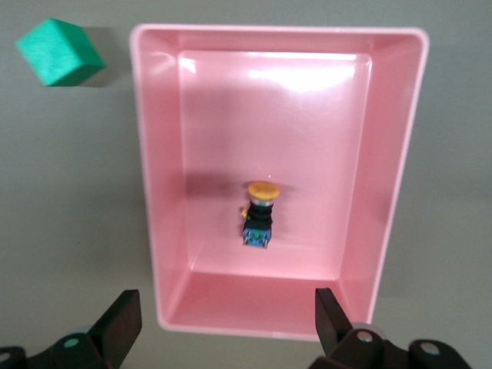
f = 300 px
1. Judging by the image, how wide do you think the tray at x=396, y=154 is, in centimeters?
24.4 cm
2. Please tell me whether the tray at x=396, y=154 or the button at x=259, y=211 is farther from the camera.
the button
